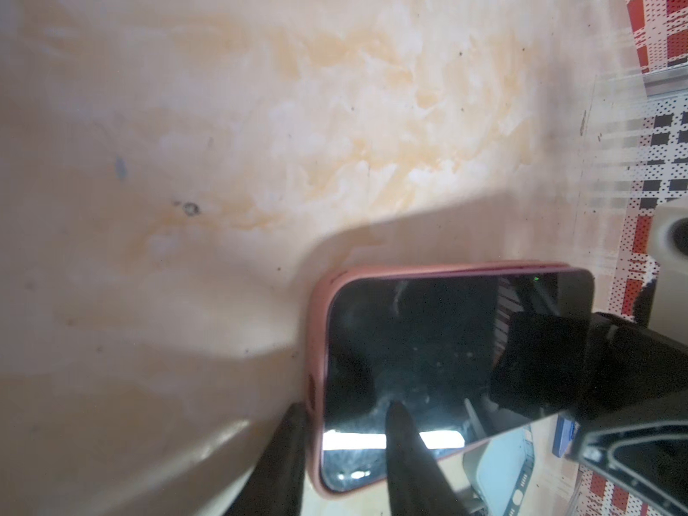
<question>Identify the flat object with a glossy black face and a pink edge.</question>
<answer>It is a smartphone in a pink case.</answer>
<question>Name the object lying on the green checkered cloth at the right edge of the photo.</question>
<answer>The checkered cloth is red, black and white, not green.</answer>
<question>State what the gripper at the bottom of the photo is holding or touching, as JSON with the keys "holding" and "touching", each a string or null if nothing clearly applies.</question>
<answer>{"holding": null, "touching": null}</answer>
<question>The pink phone case at pixel [315, 357] or point [64, 233], which one's closer?</question>
<answer>point [64, 233]</answer>
